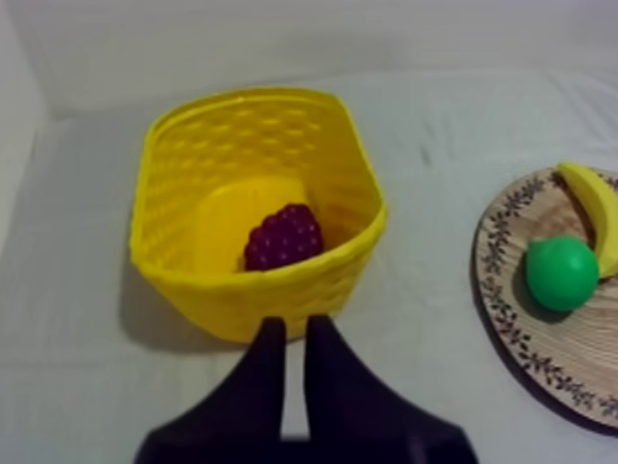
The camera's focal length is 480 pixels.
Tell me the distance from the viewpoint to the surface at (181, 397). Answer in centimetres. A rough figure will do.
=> 37 centimetres
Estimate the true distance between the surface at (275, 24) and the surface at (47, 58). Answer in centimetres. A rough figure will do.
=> 34 centimetres
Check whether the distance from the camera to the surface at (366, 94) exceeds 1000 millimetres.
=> no
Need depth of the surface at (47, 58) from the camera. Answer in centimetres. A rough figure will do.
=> 59 centimetres
